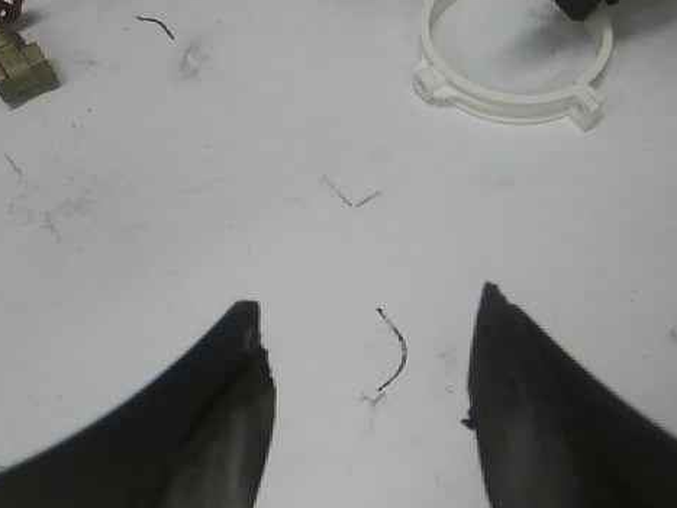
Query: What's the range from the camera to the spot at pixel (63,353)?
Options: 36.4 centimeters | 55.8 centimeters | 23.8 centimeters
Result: 36.4 centimeters
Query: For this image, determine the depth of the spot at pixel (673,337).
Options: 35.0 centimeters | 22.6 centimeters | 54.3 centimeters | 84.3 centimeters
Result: 35.0 centimeters
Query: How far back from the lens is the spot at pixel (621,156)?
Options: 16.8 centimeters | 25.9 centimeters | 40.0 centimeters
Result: 40.0 centimeters
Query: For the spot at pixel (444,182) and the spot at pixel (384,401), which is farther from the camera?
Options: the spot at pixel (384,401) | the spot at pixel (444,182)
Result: the spot at pixel (444,182)
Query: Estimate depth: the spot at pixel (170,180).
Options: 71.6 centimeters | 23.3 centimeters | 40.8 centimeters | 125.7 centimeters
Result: 40.8 centimeters
